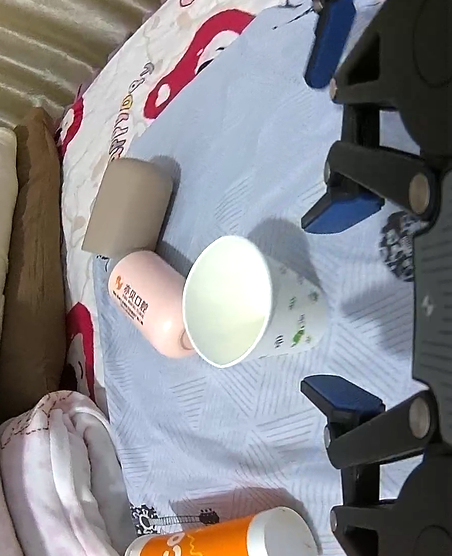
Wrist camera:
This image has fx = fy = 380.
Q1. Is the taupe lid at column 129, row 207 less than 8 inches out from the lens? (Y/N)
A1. N.

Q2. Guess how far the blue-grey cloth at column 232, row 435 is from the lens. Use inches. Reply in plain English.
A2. Maybe 11.3 inches.

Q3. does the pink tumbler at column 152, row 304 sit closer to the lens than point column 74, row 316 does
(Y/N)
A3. Y.

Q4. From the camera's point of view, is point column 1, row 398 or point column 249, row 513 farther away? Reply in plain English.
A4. Point column 1, row 398 lies farther out.

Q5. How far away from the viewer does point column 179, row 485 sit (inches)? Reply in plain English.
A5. Maybe 12.2 inches.

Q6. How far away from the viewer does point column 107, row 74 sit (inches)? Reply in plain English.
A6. Somewhere near 27.9 inches.

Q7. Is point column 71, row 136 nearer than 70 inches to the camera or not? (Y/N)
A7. Y.

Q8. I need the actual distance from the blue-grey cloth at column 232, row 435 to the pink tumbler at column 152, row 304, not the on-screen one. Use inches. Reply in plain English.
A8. About 4.8 inches apart.

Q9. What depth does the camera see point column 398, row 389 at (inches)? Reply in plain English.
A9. 8.2 inches, roughly.

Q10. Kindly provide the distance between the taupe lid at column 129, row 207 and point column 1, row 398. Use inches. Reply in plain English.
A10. Estimated: 14.3 inches.

